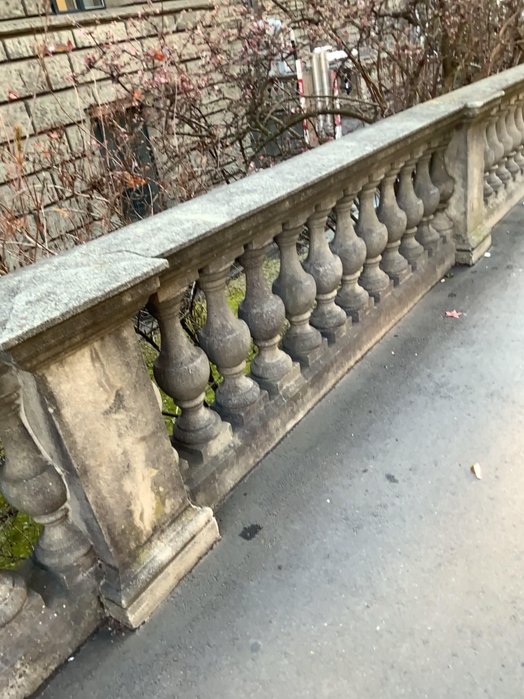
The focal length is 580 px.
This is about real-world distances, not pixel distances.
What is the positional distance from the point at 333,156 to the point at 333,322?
775mm

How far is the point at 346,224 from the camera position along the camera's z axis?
2.86 m

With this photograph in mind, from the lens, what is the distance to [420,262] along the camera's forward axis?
362 centimetres

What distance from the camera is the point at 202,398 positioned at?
2.21 meters

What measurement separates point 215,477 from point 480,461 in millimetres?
1018

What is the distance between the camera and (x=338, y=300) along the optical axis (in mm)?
2881

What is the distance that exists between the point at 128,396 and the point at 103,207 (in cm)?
92

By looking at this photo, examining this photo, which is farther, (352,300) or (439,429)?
(352,300)

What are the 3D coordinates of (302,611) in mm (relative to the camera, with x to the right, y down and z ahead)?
(127, 813, 1738)

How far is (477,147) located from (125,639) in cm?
389

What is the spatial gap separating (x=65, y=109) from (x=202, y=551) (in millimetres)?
1906

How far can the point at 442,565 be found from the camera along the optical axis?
1.83m

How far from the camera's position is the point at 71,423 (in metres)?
1.52

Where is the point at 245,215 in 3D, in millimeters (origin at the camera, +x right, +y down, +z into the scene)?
(-52, -436, 1993)

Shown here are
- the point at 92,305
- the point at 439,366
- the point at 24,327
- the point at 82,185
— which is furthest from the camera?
the point at 439,366

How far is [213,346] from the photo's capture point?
7.12ft

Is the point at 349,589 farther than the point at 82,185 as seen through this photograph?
No

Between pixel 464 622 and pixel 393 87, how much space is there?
3519 mm

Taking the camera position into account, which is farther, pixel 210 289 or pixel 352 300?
pixel 352 300

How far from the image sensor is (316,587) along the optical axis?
1.81 meters

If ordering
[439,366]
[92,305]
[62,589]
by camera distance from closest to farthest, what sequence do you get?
[92,305] < [62,589] < [439,366]

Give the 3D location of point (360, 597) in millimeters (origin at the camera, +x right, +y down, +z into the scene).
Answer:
(303, 780, 1757)

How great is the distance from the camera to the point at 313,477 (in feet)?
7.46
